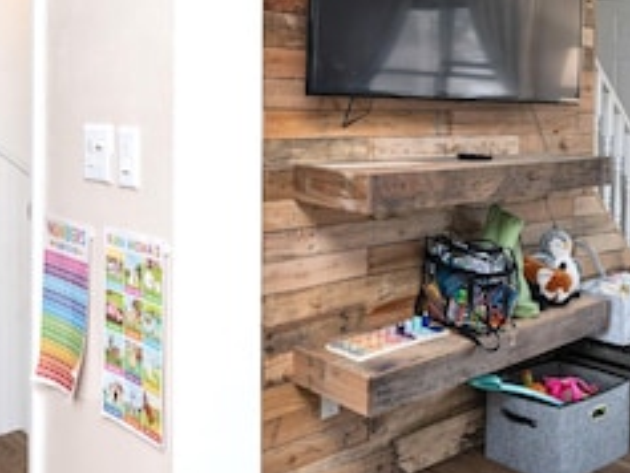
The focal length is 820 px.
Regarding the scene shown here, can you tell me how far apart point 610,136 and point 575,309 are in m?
1.19

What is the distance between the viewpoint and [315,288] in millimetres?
2348

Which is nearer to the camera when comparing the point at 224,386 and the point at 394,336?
the point at 224,386

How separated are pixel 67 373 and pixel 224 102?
0.81m

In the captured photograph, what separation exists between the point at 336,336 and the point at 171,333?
84cm

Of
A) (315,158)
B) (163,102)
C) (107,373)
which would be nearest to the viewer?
(163,102)

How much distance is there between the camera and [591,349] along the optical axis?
2.99 meters

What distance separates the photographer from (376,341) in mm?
2373

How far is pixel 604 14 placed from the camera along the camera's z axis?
16.6 ft

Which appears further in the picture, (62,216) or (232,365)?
(62,216)

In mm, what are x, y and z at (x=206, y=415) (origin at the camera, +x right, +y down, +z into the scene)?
(-216, 351, 1721)

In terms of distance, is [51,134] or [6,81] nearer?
[51,134]

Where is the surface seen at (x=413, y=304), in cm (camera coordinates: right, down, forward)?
(31, 20, 262)

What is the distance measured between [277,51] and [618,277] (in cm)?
162

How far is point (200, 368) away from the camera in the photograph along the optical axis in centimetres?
169

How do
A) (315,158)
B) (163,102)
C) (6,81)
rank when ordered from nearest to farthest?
(163,102) → (315,158) → (6,81)

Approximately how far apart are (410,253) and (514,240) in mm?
334

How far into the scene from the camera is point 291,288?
7.52 feet

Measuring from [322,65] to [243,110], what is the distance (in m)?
0.54

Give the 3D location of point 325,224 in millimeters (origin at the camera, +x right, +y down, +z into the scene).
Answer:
(32, -41, 2338)

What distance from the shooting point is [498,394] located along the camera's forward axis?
279cm

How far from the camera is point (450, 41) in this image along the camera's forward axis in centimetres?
246

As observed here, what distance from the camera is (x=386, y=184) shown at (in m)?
2.06
